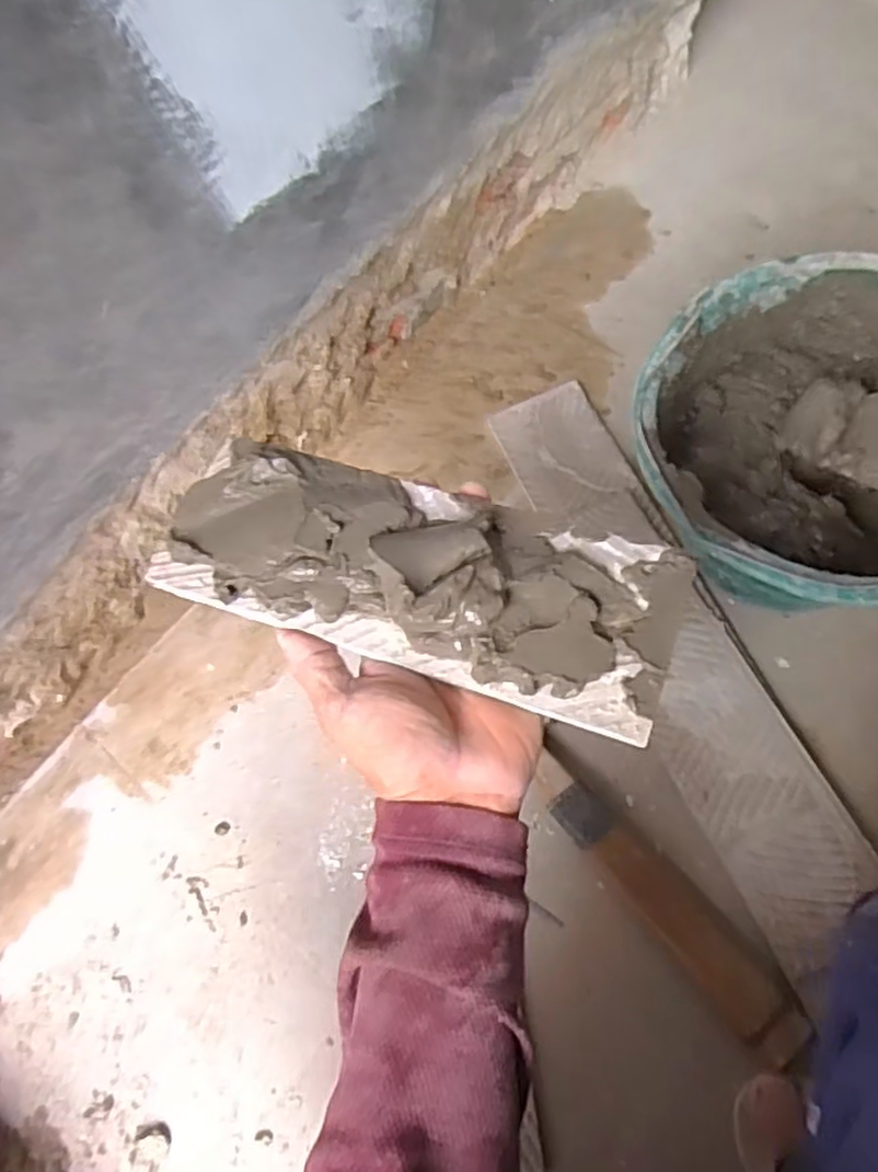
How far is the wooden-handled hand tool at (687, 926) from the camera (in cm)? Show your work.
Edge pixels: (543, 750), (801, 1057)
Physical size across the line of sight: about 29.5 cm
Size in the image = sqrt((801 - 543)^2 + (1057 - 750)^2) = 401 px
Focal length: about 760 px
Distance = focal length * physical size / size in the image = 760 * 29.5 / 401 = 55.9 cm
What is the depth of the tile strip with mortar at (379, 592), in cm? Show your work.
Edge pixels: (173, 515), (664, 672)
Physical size across the line of sight: about 24.3 cm
Size in the image = sqrt((664 - 173)^2 + (672 - 515)^2) = 515 px
Distance = focal length * physical size / size in the image = 760 * 24.3 / 515 = 35.9 cm
